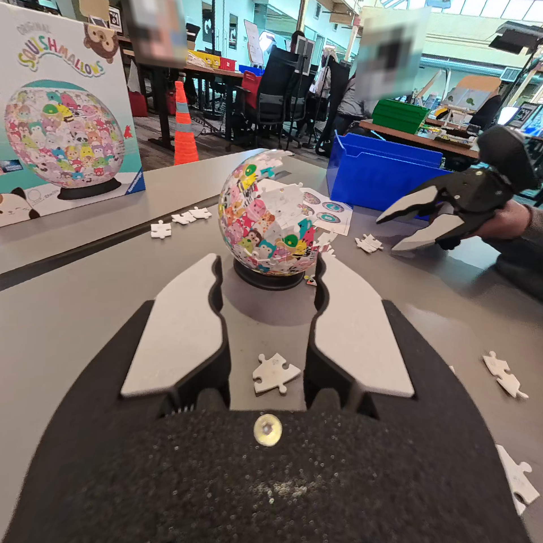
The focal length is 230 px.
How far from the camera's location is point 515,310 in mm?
303

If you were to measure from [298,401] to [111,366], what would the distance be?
0.146 m

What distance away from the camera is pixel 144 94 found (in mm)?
3625

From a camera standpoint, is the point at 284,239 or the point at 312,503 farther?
the point at 284,239

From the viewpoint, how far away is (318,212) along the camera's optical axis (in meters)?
0.433

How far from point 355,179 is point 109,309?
45.3 cm

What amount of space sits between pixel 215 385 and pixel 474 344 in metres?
0.297

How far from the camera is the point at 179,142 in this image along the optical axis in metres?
1.685

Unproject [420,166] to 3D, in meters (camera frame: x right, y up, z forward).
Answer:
(0.272, 0.191, 0.414)

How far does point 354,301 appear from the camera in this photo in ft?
0.294

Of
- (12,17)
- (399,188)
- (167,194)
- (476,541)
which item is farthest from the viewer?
(399,188)

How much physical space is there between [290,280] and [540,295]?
0.367 m

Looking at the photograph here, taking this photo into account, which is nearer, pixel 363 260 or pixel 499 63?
pixel 363 260

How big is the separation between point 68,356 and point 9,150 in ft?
0.786

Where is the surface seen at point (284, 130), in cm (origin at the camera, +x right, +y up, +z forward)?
(22.2, 248.5, 402.3)

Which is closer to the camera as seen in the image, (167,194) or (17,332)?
(17,332)

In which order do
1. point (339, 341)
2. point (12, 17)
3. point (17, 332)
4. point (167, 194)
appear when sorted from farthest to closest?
point (167, 194) > point (12, 17) > point (17, 332) > point (339, 341)

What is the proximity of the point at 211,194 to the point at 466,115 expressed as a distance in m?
2.737

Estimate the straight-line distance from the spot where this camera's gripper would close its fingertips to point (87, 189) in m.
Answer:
0.327

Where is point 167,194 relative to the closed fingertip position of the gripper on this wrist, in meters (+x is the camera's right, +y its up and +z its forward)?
(-0.177, 0.121, 0.245)

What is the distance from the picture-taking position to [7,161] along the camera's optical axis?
24.4 centimetres

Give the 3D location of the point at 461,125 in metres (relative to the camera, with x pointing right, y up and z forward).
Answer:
(1.683, 1.295, 2.019)

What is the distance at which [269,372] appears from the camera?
185mm

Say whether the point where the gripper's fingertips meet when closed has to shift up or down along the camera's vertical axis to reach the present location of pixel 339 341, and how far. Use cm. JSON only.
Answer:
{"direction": "down", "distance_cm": 3.2}

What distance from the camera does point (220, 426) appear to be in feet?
0.162

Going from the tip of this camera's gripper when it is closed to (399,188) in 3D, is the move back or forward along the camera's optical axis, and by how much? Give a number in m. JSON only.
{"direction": "forward", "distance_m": 0.307}

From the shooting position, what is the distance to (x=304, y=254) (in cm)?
20.7
